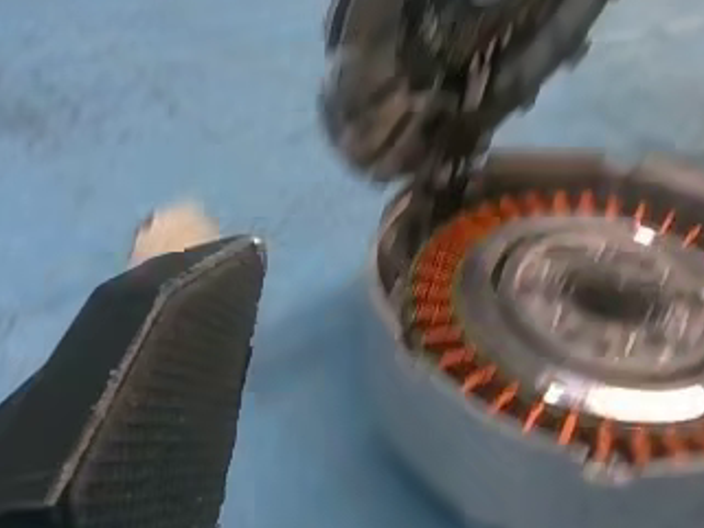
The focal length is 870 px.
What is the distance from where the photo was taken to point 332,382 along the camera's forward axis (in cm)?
18.1

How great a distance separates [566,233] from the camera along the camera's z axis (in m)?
0.177

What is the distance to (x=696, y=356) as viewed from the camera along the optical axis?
150 millimetres

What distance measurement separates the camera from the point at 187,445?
8.4 centimetres

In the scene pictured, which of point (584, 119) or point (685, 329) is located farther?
point (584, 119)

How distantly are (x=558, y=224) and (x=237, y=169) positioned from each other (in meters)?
0.098

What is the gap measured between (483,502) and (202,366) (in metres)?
0.069

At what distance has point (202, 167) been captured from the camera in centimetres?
24.1

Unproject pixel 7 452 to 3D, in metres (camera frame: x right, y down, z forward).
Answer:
(-0.025, 0.014, 0.067)

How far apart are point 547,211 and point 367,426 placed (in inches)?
2.33

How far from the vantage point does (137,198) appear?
228mm

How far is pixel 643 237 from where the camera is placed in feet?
0.584

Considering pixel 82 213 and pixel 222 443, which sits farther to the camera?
pixel 82 213

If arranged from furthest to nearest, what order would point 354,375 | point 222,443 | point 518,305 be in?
point 354,375
point 518,305
point 222,443

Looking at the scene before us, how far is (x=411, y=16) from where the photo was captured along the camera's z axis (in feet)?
0.471

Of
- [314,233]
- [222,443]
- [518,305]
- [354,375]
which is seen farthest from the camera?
[314,233]

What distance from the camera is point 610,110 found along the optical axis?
11.15 inches

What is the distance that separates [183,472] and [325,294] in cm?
12.0

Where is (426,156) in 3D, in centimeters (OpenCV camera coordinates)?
(1.5, -2.2, 17.2)

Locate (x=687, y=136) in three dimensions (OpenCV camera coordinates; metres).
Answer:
(0.111, -0.042, 0.273)

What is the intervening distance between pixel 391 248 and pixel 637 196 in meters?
0.062

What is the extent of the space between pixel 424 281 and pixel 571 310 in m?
0.028

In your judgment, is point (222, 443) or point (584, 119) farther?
point (584, 119)
